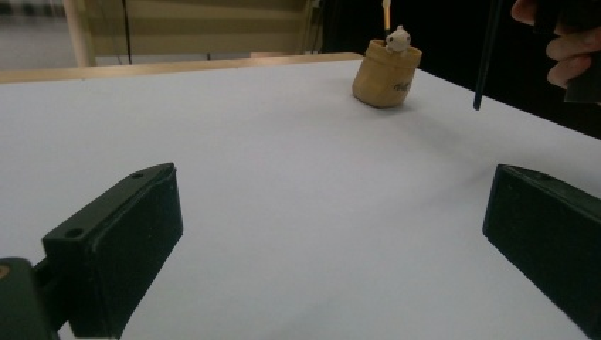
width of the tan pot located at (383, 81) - 3 in
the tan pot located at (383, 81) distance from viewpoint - 16 in
